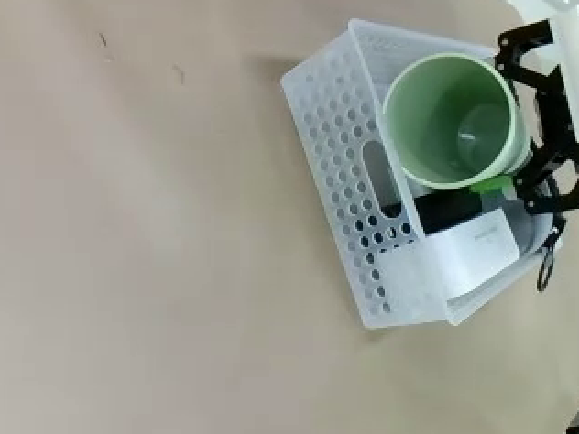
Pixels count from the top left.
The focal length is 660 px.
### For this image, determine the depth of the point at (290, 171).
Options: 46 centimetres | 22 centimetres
46 centimetres

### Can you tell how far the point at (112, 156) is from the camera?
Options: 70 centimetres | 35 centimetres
35 centimetres

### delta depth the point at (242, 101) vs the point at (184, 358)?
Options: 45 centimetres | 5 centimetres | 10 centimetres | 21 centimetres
10 centimetres

